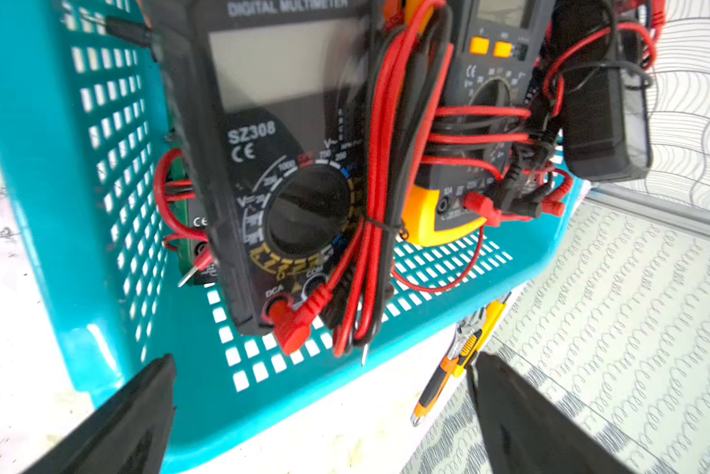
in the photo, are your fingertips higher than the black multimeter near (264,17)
no
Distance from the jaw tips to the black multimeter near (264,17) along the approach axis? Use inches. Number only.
1.1
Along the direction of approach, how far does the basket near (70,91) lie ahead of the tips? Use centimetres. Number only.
2.0
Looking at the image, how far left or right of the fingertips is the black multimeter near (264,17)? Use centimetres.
1.6 to the left
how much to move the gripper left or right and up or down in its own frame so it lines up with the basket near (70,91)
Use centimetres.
6.5 to the left / 7.4 up
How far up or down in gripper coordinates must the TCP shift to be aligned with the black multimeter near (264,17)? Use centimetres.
9.0 up
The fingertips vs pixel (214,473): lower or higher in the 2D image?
higher
